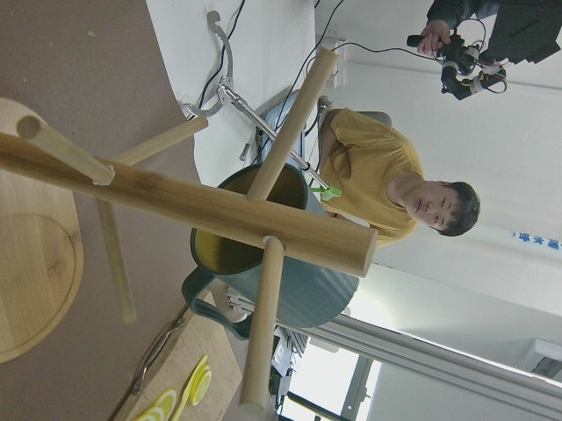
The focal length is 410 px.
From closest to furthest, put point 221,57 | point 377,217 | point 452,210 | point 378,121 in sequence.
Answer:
point 221,57
point 452,210
point 378,121
point 377,217

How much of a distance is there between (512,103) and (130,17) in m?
2.381

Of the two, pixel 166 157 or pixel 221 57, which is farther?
pixel 221 57

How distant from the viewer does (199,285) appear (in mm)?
263

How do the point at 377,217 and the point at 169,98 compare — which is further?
the point at 377,217

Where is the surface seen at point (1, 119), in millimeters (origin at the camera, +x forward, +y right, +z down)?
(298, -206, -69)

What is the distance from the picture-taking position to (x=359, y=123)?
167.7cm

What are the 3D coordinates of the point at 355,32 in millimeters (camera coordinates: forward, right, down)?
(2380, 430, -1051)

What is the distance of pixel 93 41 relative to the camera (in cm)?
36.4

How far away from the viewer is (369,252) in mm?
186

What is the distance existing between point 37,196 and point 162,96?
18.5 centimetres

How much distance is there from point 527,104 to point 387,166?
3.811ft

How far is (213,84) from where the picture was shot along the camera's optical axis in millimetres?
728

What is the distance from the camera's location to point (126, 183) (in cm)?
23.2

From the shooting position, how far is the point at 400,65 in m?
2.387

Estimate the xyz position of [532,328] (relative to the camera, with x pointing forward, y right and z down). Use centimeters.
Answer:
(249.6, 154.0, 71.0)

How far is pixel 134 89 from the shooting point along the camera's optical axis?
422mm

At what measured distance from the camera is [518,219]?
269.3 cm

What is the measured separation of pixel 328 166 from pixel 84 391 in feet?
4.739

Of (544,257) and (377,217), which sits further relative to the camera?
(544,257)

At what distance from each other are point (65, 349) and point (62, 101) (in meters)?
0.251

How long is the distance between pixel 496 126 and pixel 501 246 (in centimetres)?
76.3

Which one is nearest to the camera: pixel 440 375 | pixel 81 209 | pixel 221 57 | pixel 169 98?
pixel 81 209
